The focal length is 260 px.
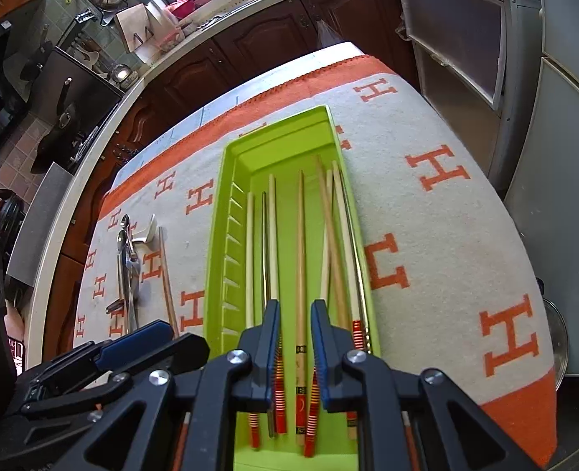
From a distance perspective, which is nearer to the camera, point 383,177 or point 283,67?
point 383,177

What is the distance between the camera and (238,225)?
23.7 cm

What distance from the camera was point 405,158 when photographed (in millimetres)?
210

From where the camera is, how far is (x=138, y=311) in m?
0.279

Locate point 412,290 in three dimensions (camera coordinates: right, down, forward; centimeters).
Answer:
(8.5, 3.8, 16.0)

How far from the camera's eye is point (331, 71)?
1.095 feet

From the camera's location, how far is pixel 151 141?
0.845m

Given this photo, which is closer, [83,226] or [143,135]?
[83,226]

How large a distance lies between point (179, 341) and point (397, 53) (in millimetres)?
1182

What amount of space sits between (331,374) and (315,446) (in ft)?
0.394

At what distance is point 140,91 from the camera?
793 mm

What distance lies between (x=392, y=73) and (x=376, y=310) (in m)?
0.314

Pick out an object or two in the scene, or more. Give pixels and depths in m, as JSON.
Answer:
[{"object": "orange-bordered cloth", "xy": [440, 220], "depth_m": 0.172}]

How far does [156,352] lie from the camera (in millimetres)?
98

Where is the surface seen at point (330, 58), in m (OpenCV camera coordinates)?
(0.070, -0.312, 0.369)

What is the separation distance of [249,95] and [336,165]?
0.282m

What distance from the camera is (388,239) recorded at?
185 millimetres

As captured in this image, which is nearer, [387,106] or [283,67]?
[387,106]
